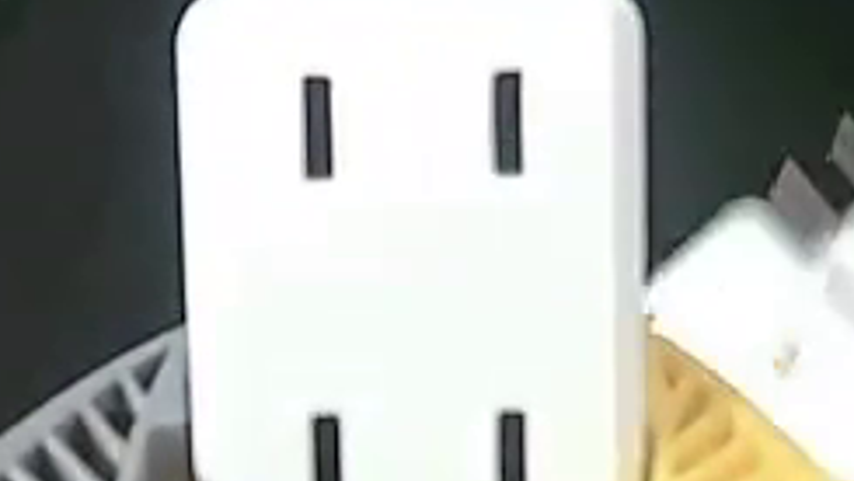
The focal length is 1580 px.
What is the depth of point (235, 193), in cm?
11.2
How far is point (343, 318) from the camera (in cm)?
11.3
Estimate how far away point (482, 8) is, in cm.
11.0
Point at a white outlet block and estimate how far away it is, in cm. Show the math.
Location: (409, 148)
Opposite edges: (189, 343), (643, 343)
Size in the image = 643 - 189 = 454 px
Actual size ≈ 3.3 cm
Distance from the camera = focal length * actual size / size in the image = 1580 * 3.3 / 454 = 11.5 cm
